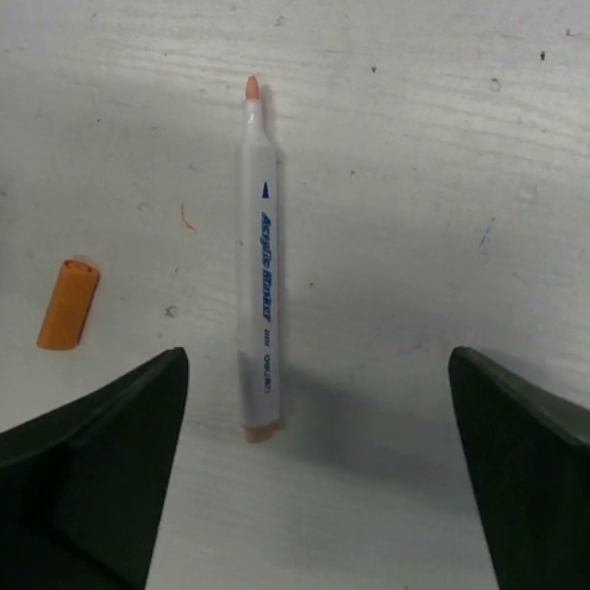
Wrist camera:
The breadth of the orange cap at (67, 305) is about 1.3cm.
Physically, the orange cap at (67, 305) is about 3.2cm in length.
